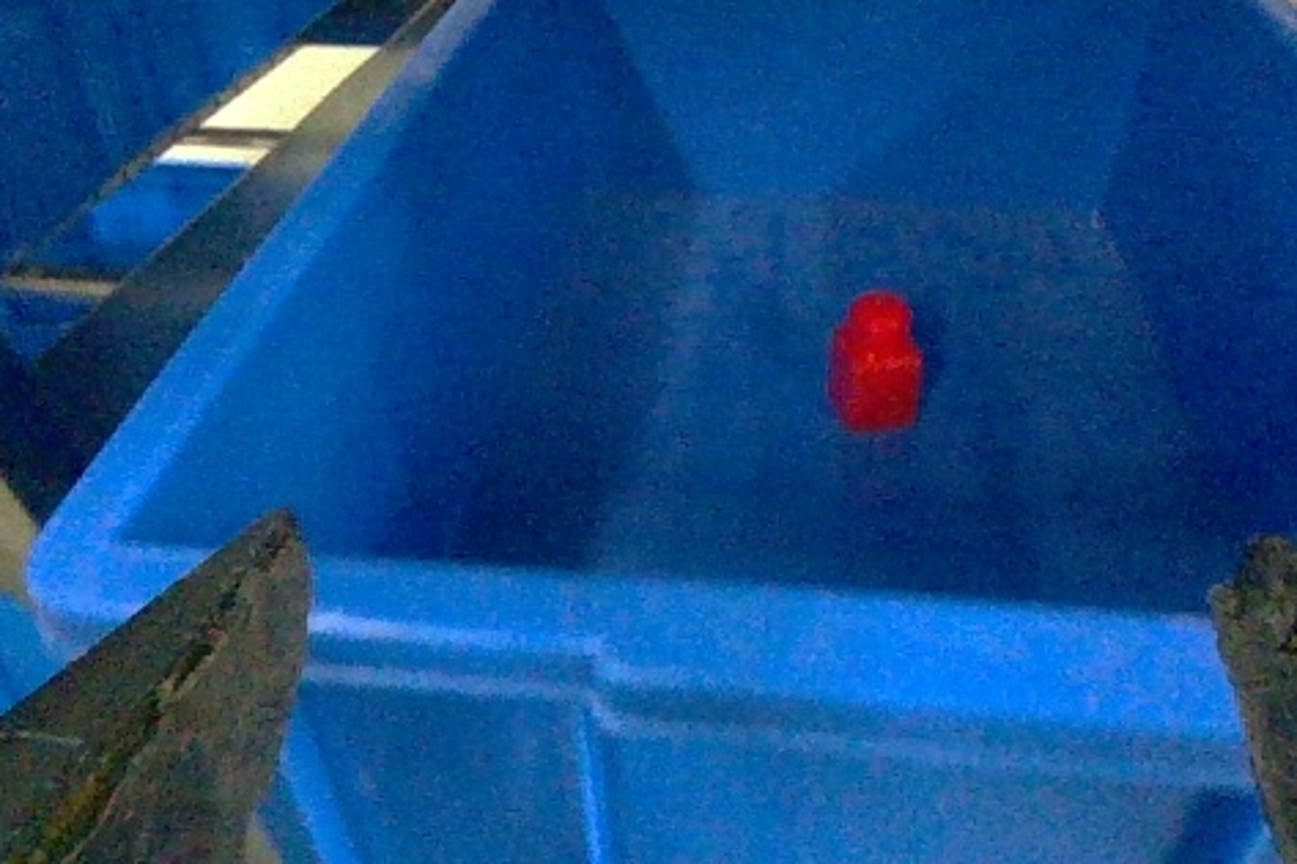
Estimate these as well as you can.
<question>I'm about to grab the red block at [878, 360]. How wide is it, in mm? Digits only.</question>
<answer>39</answer>
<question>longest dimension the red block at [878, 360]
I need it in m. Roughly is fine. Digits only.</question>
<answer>0.06</answer>
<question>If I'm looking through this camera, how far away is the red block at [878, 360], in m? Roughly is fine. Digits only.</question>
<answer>0.47</answer>
